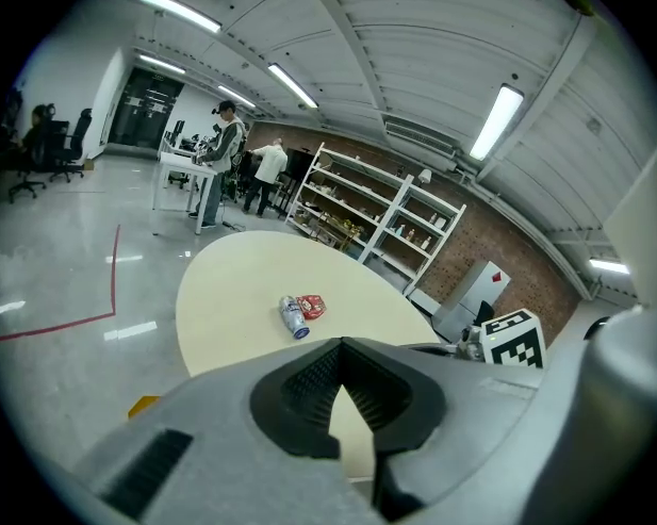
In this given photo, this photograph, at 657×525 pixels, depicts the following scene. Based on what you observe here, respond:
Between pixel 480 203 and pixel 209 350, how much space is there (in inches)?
151.59

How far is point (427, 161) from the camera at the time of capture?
2421 millimetres

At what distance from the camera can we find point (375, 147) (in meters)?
3.097

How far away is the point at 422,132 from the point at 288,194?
3290 mm

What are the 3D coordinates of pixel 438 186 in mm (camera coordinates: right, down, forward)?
(2109, -1471, 2554)

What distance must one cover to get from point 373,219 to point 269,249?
96.46 inches

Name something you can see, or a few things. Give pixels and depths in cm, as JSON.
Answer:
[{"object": "packet", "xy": [311, 306], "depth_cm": 42.1}]

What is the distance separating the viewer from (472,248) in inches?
93.49

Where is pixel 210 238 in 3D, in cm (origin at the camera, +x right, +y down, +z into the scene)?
(-144.9, -29.6, 172.4)

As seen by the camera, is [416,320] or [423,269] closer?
[416,320]

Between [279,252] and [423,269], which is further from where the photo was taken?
[423,269]

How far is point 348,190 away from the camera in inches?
133.82

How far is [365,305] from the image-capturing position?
0.603 metres

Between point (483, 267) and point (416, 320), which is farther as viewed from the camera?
point (483, 267)

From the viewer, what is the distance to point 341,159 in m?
3.041

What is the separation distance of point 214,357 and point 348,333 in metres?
0.321

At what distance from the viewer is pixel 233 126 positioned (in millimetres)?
1318

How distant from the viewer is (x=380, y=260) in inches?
128.65
